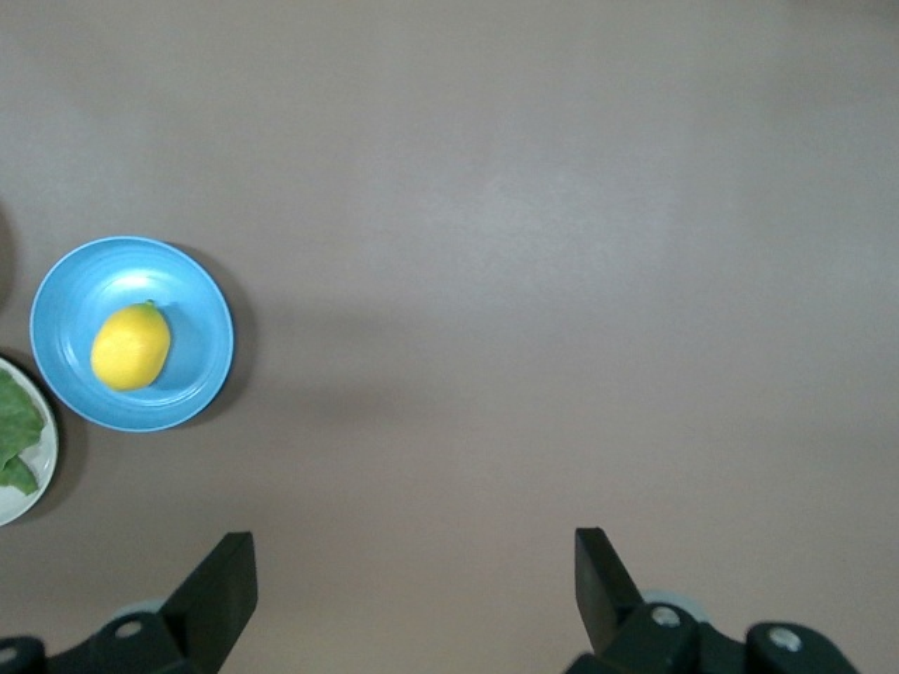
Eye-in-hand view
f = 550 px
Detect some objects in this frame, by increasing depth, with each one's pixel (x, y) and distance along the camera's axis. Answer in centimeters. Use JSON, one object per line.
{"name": "yellow lemon", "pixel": [129, 350], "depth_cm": 50.6}
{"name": "blue plate", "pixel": [100, 277], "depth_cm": 55.0}
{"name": "green leafy vegetable", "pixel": [21, 424], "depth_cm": 56.1}
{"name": "white plate", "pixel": [41, 458], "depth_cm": 56.8}

